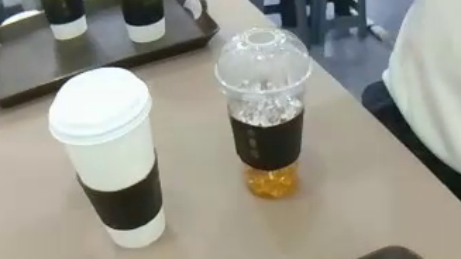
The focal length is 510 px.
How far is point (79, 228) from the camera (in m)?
0.530
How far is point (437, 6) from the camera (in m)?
0.560
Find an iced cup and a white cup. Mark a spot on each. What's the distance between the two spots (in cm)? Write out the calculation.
Iced cup: at (265, 65), depth ≈ 43.9 cm
White cup: at (99, 116), depth ≈ 39.1 cm
Difference across the image ≈ 14.2 cm
Depth difference = 43.9 - 39.1 = 4.8 cm
Straight-line distance = √(difference across the image² + depth difference²) = √(14.2² + 4.8²) = 15.0 cm
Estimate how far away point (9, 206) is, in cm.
55.9
